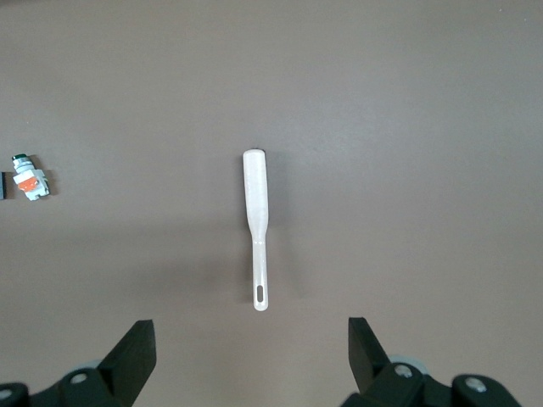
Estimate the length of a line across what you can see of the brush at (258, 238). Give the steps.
True size ≈ 27.4 cm
Opposite edges: (253, 149), (262, 310)
Apparent size = √((262 − 253)² + (310 − 149)²) = 161 px
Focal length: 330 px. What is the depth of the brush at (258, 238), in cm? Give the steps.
Depth = focal length × true size ÷ apparent size = 330 × 27.4 ÷ 161 = 56.2 cm
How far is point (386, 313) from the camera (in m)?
0.64
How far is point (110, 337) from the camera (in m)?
0.65
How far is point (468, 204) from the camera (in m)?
0.62
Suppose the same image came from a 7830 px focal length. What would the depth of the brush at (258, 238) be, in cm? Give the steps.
Depth = focal length × true size ÷ apparent size = 7830 × 27.4 ÷ 161 = 1332.6 cm
